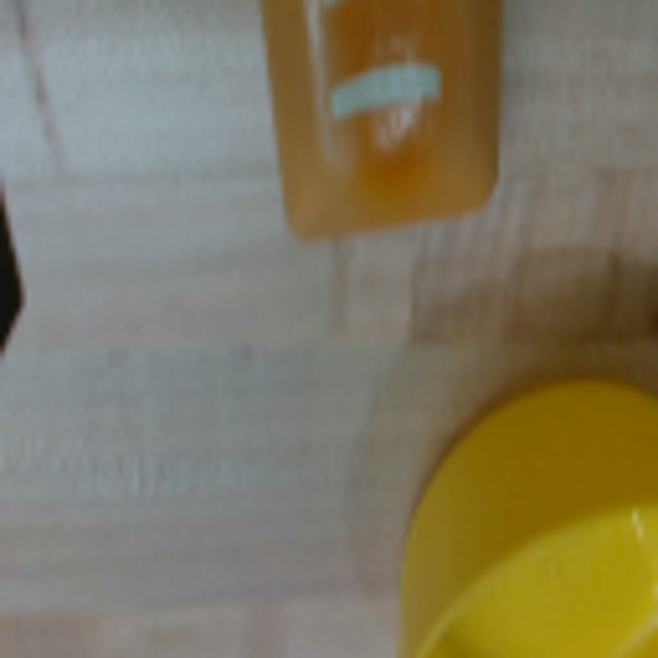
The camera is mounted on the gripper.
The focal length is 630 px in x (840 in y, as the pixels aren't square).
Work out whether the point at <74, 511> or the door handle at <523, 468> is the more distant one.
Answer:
Door handle not found
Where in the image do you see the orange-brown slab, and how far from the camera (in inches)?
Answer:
<377, 110>, 4 inches
